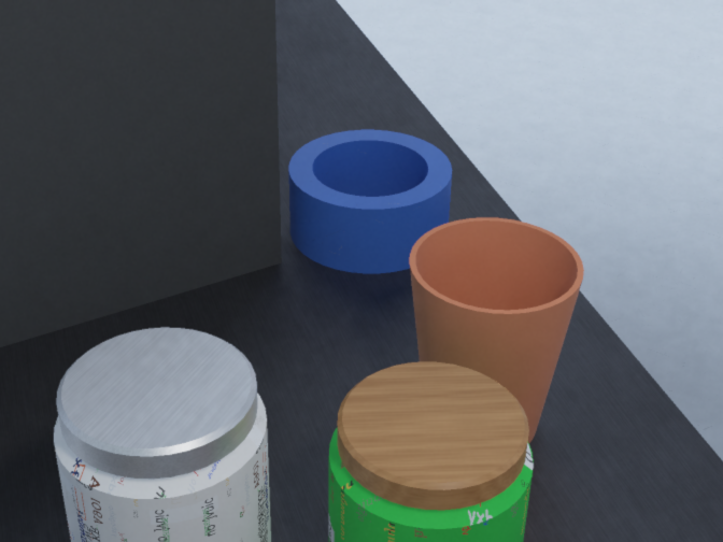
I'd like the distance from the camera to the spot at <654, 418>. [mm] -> Approx. 645 mm.
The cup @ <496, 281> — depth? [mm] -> Approx. 631 mm.
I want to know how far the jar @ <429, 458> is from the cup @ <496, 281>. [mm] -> Approx. 176 mm.
